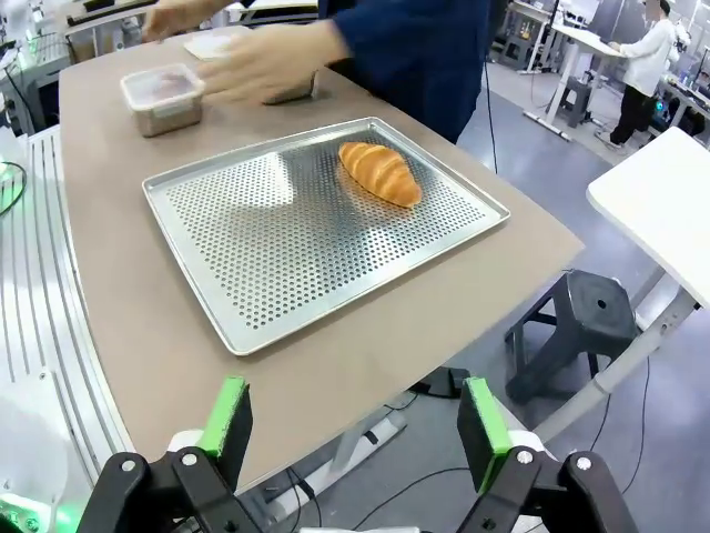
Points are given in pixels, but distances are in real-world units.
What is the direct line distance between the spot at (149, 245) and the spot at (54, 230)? 375 mm
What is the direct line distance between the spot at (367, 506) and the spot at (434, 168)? 953 mm
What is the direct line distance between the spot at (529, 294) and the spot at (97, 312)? 479 mm
